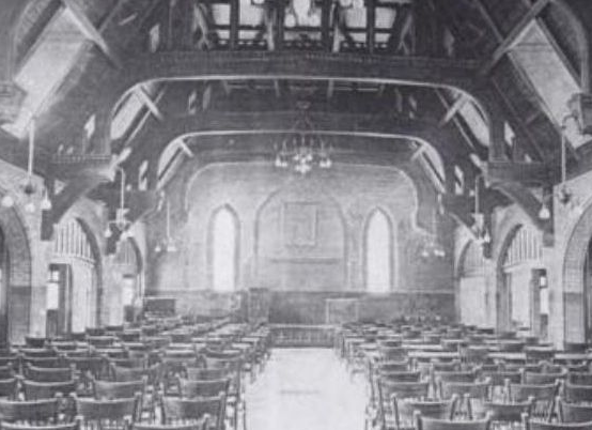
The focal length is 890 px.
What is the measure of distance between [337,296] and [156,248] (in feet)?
20.2

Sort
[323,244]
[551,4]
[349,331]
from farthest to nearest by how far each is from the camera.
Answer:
[323,244] > [349,331] > [551,4]

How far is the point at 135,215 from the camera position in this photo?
2234cm

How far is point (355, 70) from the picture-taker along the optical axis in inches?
664

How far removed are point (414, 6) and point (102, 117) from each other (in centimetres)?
665

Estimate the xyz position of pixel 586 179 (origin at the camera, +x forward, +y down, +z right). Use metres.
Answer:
(17.08, -0.69, 5.58)

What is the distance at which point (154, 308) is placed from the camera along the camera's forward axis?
27.3 m

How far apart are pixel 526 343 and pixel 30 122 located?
964 cm

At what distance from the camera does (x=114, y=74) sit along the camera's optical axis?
56.3 feet

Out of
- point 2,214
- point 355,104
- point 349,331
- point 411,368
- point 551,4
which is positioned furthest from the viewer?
point 355,104

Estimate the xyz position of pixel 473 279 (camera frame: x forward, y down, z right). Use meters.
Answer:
(28.11, 2.04, 5.61)

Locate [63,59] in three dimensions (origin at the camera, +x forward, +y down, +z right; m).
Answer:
(15.98, -2.79, -4.17)

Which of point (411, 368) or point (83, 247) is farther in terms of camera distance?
point (83, 247)

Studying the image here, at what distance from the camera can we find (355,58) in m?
16.8

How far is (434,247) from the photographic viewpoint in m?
26.2

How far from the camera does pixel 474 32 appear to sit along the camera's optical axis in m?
18.1

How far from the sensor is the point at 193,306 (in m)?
29.9

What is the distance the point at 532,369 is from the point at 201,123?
14.1m

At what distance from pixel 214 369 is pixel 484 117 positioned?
1148 cm

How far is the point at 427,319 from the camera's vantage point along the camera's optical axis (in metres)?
27.2

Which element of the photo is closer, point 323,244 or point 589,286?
point 589,286

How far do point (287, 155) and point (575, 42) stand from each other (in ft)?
32.5
